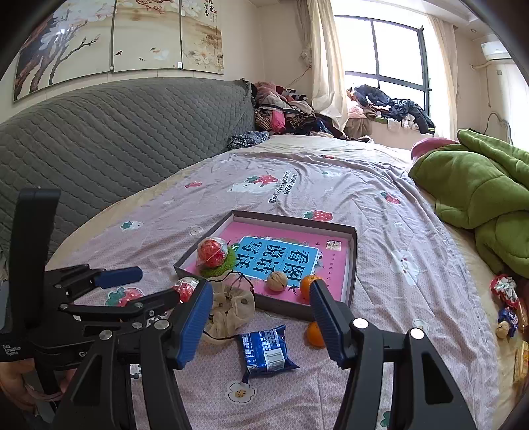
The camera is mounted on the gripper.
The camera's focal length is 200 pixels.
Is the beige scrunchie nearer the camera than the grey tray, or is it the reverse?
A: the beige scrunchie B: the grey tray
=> A
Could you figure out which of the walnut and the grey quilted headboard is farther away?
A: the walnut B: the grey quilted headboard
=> B
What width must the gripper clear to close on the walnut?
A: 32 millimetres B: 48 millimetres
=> A
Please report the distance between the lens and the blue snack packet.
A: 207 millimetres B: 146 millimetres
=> A
